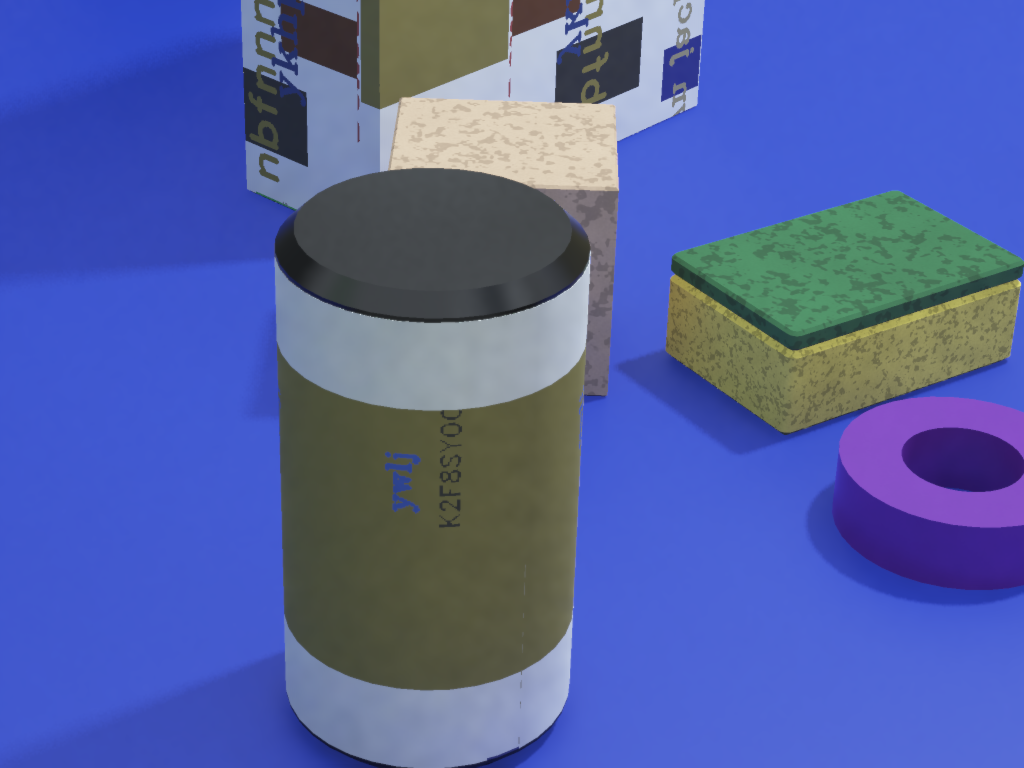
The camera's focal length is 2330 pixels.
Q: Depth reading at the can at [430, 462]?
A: Roughly 0.475 metres from the viewpoint.
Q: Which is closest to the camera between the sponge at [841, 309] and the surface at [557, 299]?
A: It looks like the surface at [557, 299] is nearer.
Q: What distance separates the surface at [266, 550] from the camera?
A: 0.596 metres.
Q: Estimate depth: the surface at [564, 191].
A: 0.635 metres.
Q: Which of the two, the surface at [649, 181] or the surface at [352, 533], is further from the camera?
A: It would be the surface at [649, 181].
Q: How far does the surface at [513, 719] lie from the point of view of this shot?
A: Depth: 0.516 metres.
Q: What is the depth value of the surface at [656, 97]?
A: It's roughly 0.830 metres from the lens.
